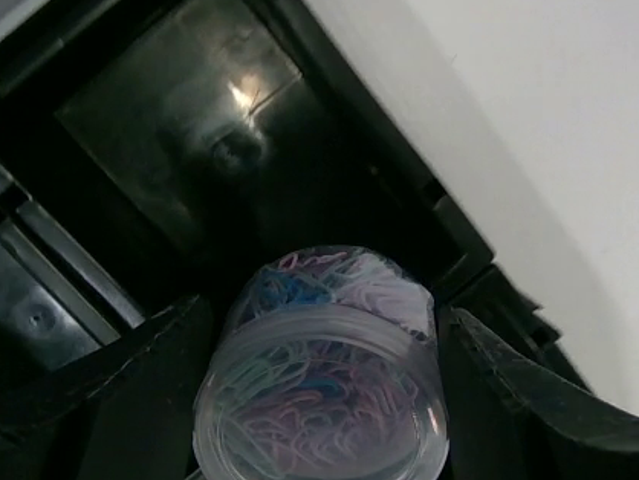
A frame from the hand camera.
In this picture, how far from the camera is the surface at x=483, y=349? Answer: 4.2 inches.
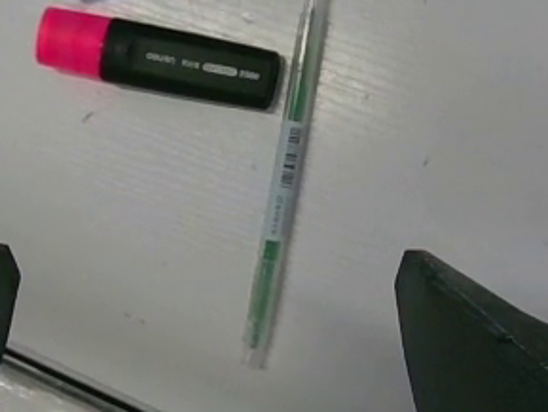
In this picture, how far from the camera is the surface at x=59, y=69? Answer: 12.4 inches.
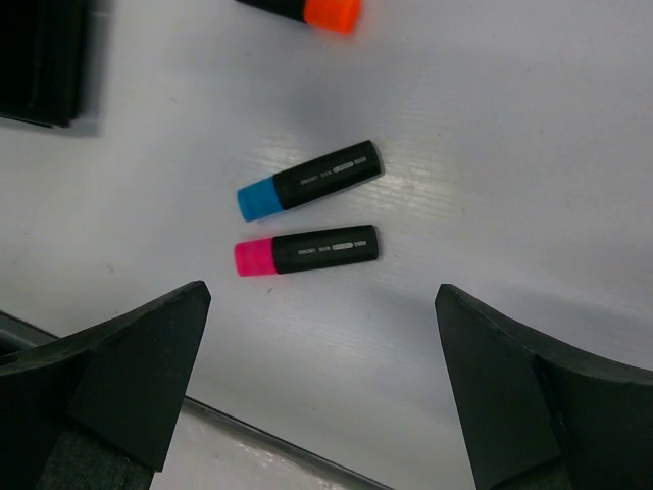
In this picture, how far from the camera is the surface at x=587, y=343? Answer: 9.0 inches.
